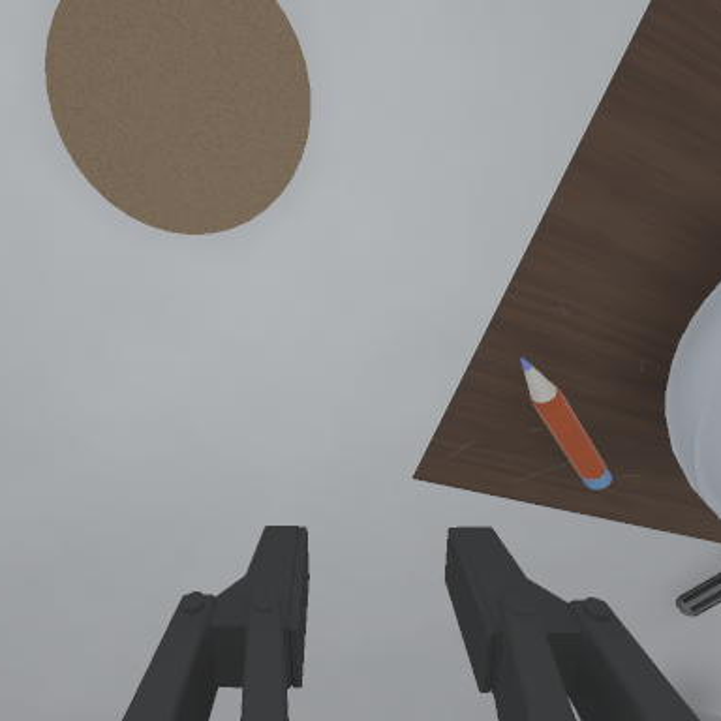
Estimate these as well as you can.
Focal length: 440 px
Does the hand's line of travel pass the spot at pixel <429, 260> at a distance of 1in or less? no
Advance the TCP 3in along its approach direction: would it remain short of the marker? yes
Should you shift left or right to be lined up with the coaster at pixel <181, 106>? left
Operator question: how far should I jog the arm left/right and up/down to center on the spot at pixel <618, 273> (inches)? right 5.3 and up 2.4
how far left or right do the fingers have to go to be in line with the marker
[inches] right 4.6
